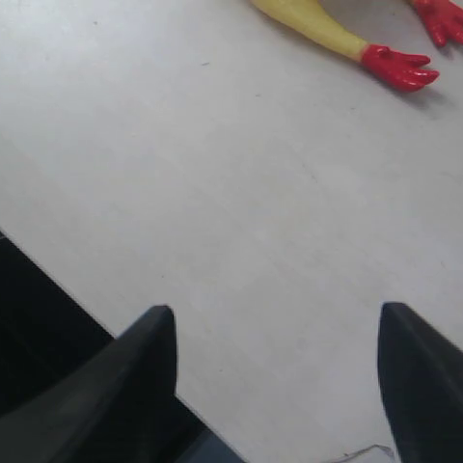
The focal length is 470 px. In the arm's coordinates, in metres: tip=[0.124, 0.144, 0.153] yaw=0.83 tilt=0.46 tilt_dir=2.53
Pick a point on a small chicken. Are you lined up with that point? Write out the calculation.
Small chicken: pixel (445, 19)
Going straight down, the gripper lands at: (288, 290)
Offset right in the picture ≈ 0.095 m
Offset up in the picture ≈ 0.170 m
Picture right, in the arm's axes = (cos(yaw), sin(yaw)) = (cos(0.83), sin(0.83)) = (0.675, 0.738)
Picture up, in the arm's axes = (-sin(yaw), cos(yaw)) = (-0.738, 0.675)
Move = offset right · picture right + offset up · picture up = 0.095 · (0.675, 0.738) + 0.170 · (-0.738, 0.675) = (-0.061, 0.185) m
New position = tip + move = (0.124, 0.144) + (-0.061, 0.185) = (0.063, 0.329) m
Distance to move = √((-0.061)² + 0.185²) = 0.195 m
Lined up (within 0.02 m)? 0.195 ≥ 0.02, so no
